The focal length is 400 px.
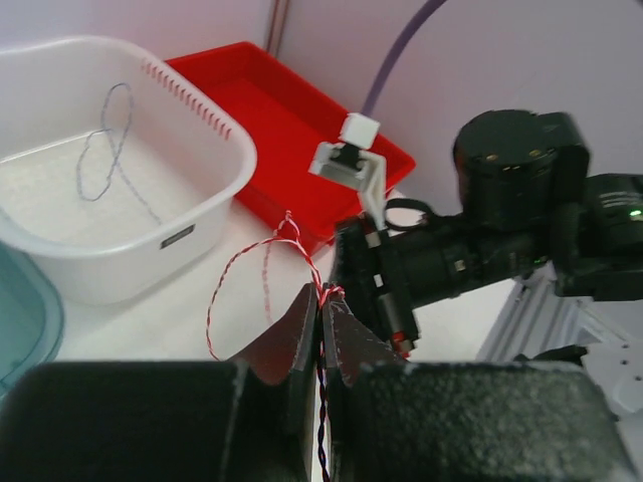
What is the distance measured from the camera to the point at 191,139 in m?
0.56

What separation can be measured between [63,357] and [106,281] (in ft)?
0.33

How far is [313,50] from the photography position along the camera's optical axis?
0.81m

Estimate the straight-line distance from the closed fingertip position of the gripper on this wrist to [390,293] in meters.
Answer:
0.12

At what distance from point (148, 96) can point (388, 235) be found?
1.590 feet

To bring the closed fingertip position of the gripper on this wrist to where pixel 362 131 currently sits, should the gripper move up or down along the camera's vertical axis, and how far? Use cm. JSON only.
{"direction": "up", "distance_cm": 9.1}

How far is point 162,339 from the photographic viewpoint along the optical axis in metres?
0.46

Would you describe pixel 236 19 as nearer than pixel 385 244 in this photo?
No

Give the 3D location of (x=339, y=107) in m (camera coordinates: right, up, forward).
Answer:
(0.029, 0.264, 0.746)

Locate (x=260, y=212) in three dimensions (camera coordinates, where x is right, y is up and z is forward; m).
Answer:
(-0.096, 0.053, 0.597)

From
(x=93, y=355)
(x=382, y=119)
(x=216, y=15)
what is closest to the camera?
(x=93, y=355)

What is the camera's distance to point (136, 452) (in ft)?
0.09

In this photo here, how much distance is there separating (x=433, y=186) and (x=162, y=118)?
511 mm

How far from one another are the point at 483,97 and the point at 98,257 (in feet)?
2.02

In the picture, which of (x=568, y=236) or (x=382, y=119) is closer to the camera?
(x=568, y=236)

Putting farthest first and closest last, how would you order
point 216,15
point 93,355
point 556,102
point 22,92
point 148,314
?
point 216,15
point 556,102
point 22,92
point 148,314
point 93,355

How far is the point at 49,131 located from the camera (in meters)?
0.56

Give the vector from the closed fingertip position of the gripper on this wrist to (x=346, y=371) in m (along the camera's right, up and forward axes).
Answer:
(0.006, -0.005, -0.079)

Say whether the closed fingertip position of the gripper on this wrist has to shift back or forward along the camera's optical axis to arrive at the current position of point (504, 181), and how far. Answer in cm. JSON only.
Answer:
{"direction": "forward", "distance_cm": 7.2}

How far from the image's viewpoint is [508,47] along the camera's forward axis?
1.964 ft

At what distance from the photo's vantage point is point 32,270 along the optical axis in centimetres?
38.5

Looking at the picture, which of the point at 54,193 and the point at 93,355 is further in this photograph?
the point at 54,193

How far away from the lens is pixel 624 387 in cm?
39.4

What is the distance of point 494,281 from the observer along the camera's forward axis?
27.6 centimetres

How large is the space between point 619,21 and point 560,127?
446mm

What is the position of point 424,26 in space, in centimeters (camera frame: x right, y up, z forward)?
(16.9, 37.1, 65.7)

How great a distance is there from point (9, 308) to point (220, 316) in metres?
0.23
